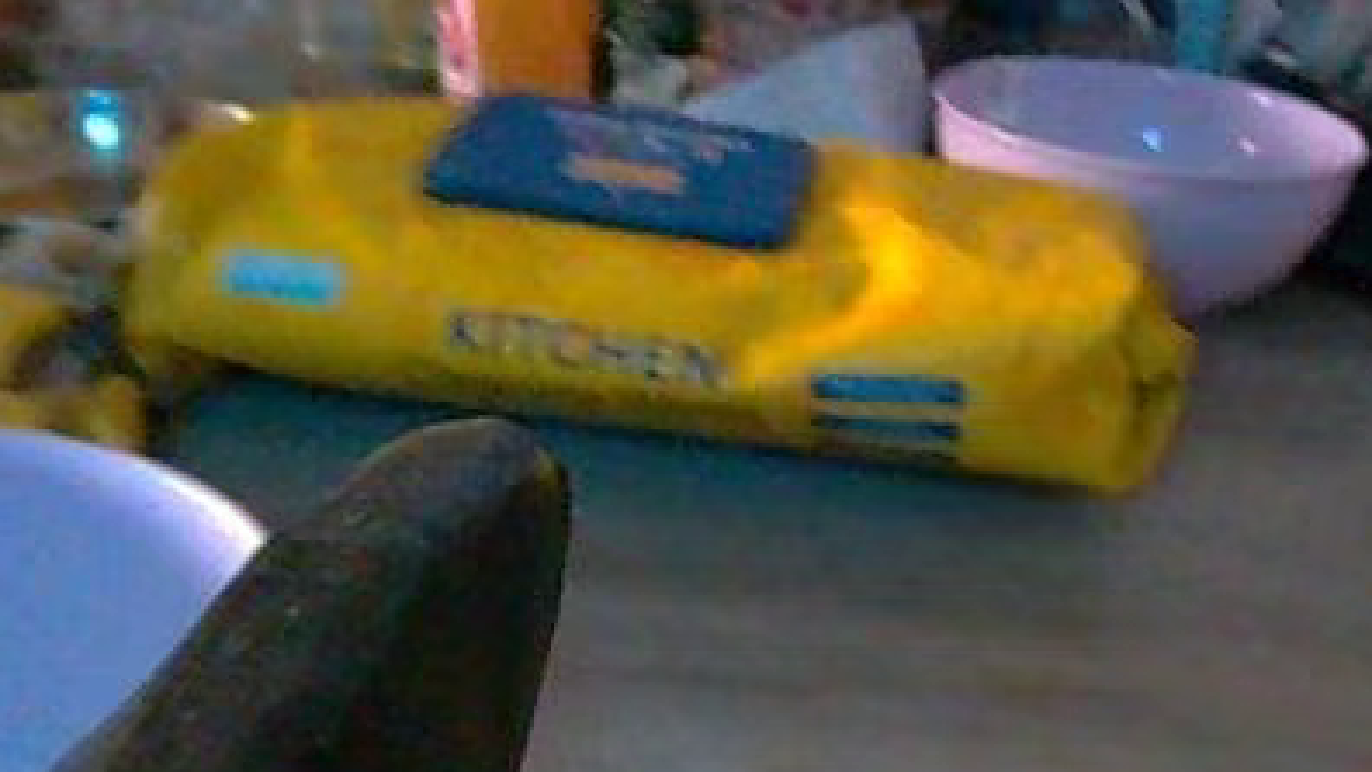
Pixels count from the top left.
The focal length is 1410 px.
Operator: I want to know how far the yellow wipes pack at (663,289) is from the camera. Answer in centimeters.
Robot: 31.5
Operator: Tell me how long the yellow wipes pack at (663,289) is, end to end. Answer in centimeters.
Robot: 24.4
